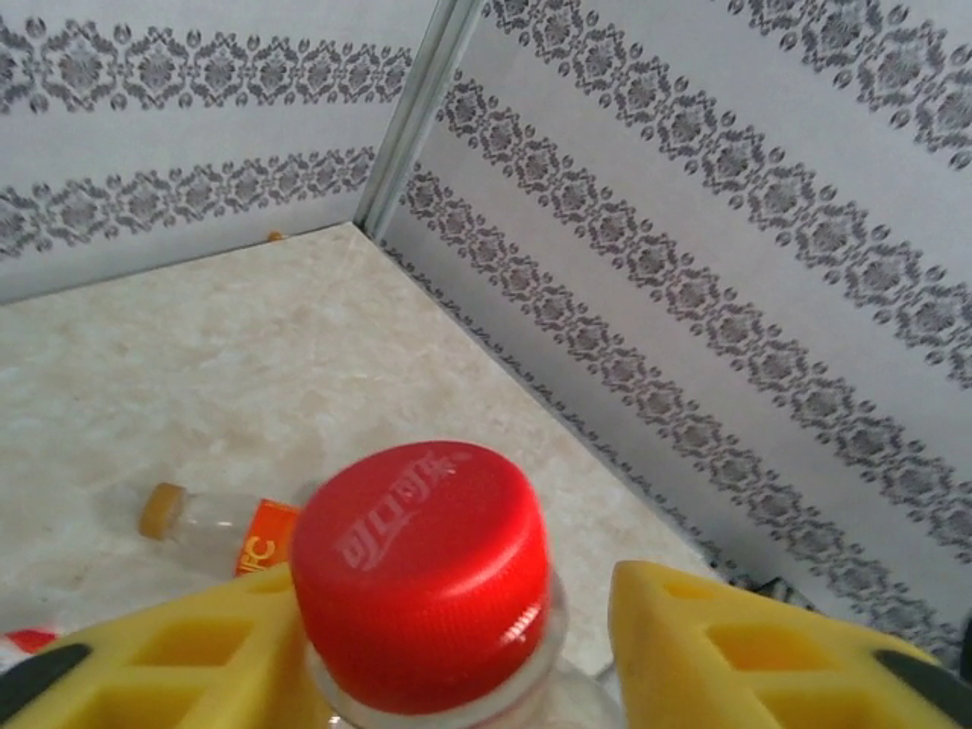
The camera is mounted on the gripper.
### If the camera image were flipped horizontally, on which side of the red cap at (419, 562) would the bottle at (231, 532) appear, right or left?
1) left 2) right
2) right

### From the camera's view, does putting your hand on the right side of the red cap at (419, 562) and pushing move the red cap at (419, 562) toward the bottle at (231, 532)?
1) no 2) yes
2) yes

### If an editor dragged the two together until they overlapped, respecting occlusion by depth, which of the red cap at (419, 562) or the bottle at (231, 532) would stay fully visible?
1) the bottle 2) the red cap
2) the red cap

